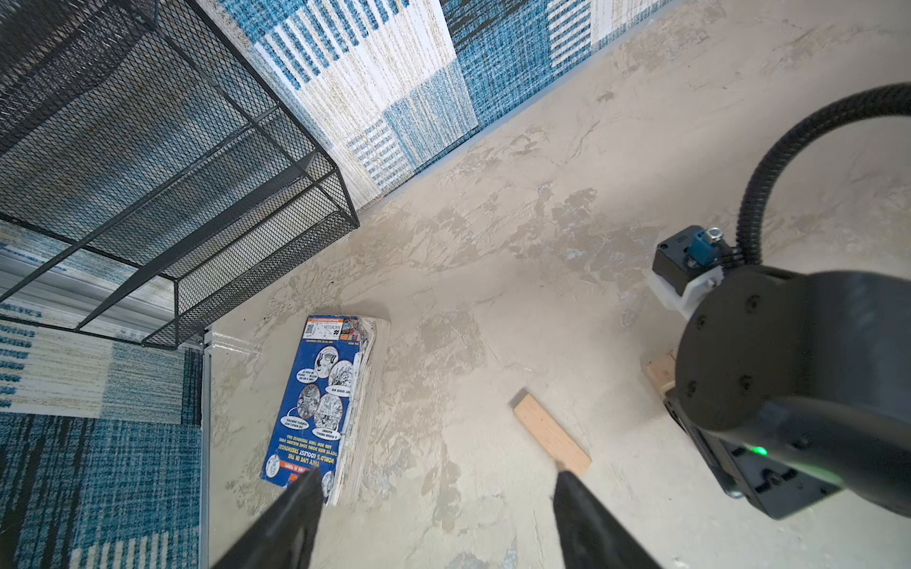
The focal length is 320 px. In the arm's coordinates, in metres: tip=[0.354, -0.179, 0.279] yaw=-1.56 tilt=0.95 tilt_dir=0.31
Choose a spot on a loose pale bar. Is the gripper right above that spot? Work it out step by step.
Loose pale bar: at (552, 435)
Where the gripper would land: (532, 437)
Error right in the picture ~ 0.018 m
Error up in the picture ~ 0.002 m
Picture right, in the arm's axes = (cos(yaw), sin(yaw)) = (cos(-1.56), sin(-1.56)) = (0.011, -1.000)
Picture up, in the arm's axes = (-sin(yaw), cos(yaw)) = (1.000, 0.011)
Move = error right * picture right + error up * picture up = 0.018 * (0.011, -1.000) + 0.002 * (1.000, 0.011) = (0.002, -0.018) m
Target = tip + move = (0.354, -0.179) + (0.002, -0.018) = (0.356, -0.197) m
Distance to move = sqrt(0.002**2 + (-0.018)**2) = 0.018 m
Lined up (within 0.02 m)? 0.018 < 0.02, so yes
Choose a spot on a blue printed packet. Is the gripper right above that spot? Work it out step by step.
Blue printed packet: at (320, 399)
Where the gripper would land: (532, 437)
Error right in the picture ~ -0.247 m
Error up in the picture ~ 0.041 m
Picture right, in the arm's axes = (cos(yaw), sin(yaw)) = (cos(-1.56), sin(-1.56)) = (0.011, -1.000)
Picture up, in the arm's axes = (-sin(yaw), cos(yaw)) = (1.000, 0.011)
Move = error right * picture right + error up * picture up = -0.247 * (0.011, -1.000) + 0.041 * (1.000, 0.011) = (0.038, 0.247) m
Target = tip + move = (0.354, -0.179) + (0.038, 0.247) = (0.392, 0.068) m
Distance to move = sqrt(0.038**2 + 0.247**2) = 0.250 m
Lined up (within 0.02 m)? 0.250 >= 0.02, so no
